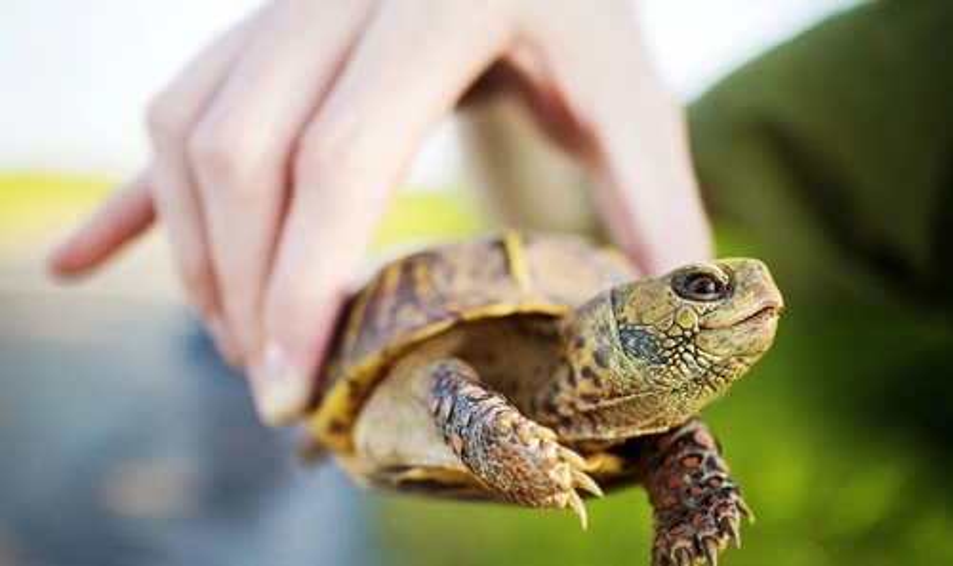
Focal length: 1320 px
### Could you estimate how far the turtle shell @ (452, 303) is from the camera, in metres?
Around 0.30 metres

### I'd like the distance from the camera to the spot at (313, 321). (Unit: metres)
Around 0.33 metres

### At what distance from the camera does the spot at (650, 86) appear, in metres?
Around 0.35 metres

